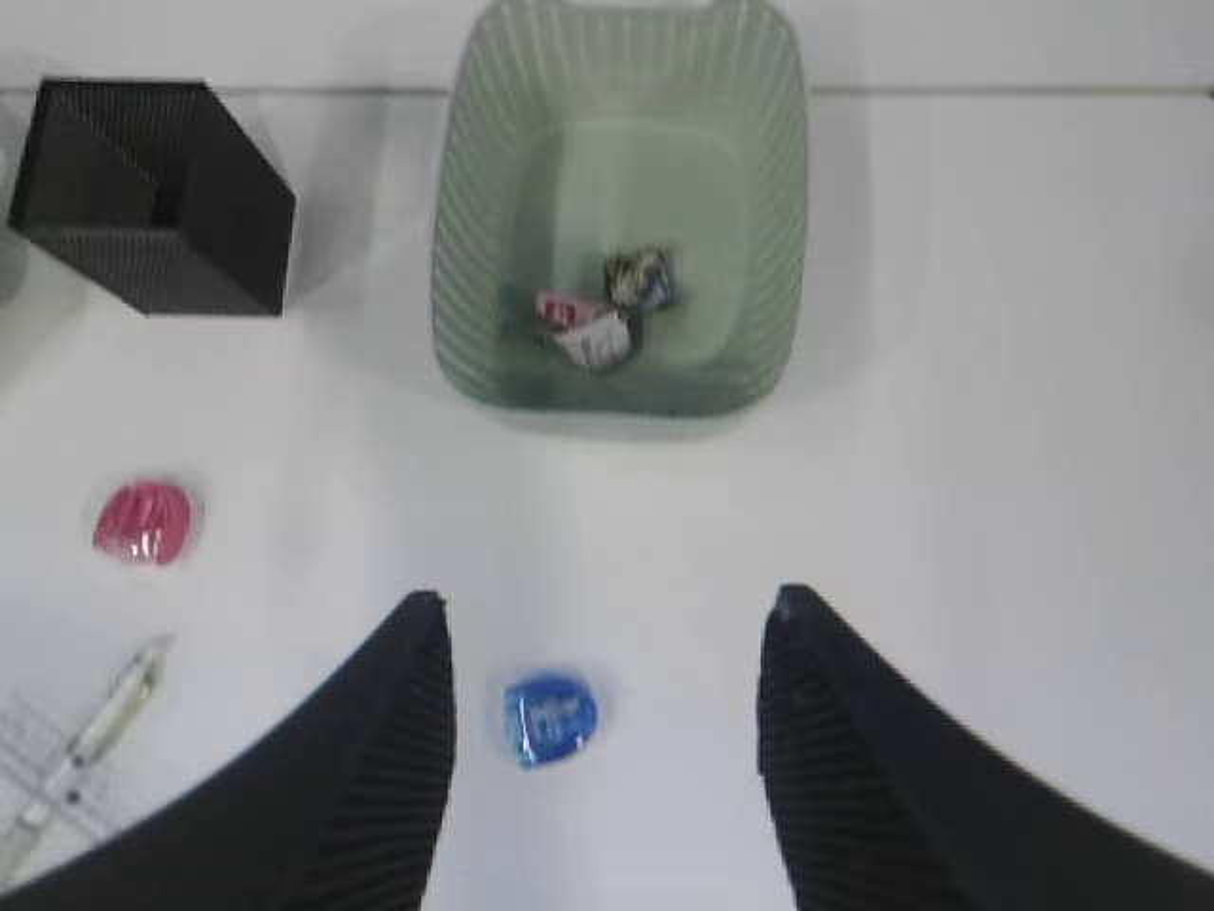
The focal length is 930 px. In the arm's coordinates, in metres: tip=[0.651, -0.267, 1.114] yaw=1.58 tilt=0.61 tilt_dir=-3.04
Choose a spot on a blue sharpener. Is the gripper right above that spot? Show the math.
Blue sharpener: pixel (551, 718)
Going straight down, the gripper lands at: (631, 596)
Error right in the image ≈ -0.035 m
Error up in the image ≈ -0.053 m
Image right, in the arm's axes = (cos(yaw), sin(yaw)) = (cos(1.58), sin(1.58)) = (-0.009, 1.000)
Image up, in the arm's axes = (-sin(yaw), cos(yaw)) = (-1.000, -0.009)
Move = error right * image right + error up * image up = -0.035 * (-0.009, 1.000) + (-0.053) * (-1.000, -0.009) = (0.053, -0.035) m
Goal = tip + move = (0.651, -0.267) + (0.053, -0.035) = (0.704, -0.302) m
Distance to move = sqrt(0.053^2 + (-0.035)^2) = 0.064 m
Lined up (within 0.02 m)? 0.064 >= 0.02, so no
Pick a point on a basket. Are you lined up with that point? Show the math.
Basket: pixel (475, 228)
Going straight down, the gripper lands at: (631, 596)
Error right in the image ≈ -0.072 m
Error up in the image ≈ 0.174 m
Image right, in the arm's axes = (cos(yaw), sin(yaw)) = (cos(1.58), sin(1.58)) = (-0.009, 1.000)
Image up, in the arm's axes = (-sin(yaw), cos(yaw)) = (-1.000, -0.009)
Move = error right * image right + error up * image up = -0.072 * (-0.009, 1.000) + 0.174 * (-1.000, -0.009) = (-0.173, -0.074) m
Goal = tip + move = (0.651, -0.267) + (-0.173, -0.074) = (0.478, -0.341) m
Distance to move = sqrt((-0.173)^2 + (-0.074)^2) = 0.188 m
Lined up (within 0.02 m)? 0.188 >= 0.02, so no
